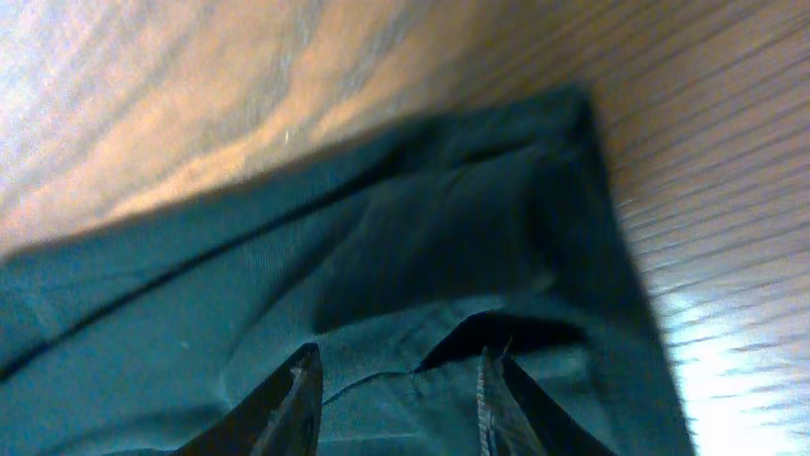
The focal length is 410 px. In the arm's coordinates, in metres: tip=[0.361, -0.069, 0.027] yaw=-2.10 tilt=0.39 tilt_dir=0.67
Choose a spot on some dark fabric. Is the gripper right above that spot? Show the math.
Dark fabric: at (443, 227)
Going straight down, the gripper lands at: (439, 313)
Error right in the picture ≈ 0.000 m
Error up in the picture ≈ 0.026 m
Picture right, in the arm's axes = (cos(yaw), sin(yaw)) = (cos(-2.10), sin(-2.10)) = (-0.505, -0.863)
Picture up, in the arm's axes = (-sin(yaw), cos(yaw)) = (0.863, -0.505)
Move = error right · picture right + error up · picture up = 0.000 · (-0.505, -0.863) + 0.026 · (0.863, -0.505) = (0.022, -0.013) m
Goal = tip + move = (0.361, -0.069) + (0.022, -0.013) = (0.383, -0.082) m
Length of the move = √(0.022² + (-0.013)²) = 0.026 m
Lined up (within 0.02 m)? 0.026 ≥ 0.02, so no
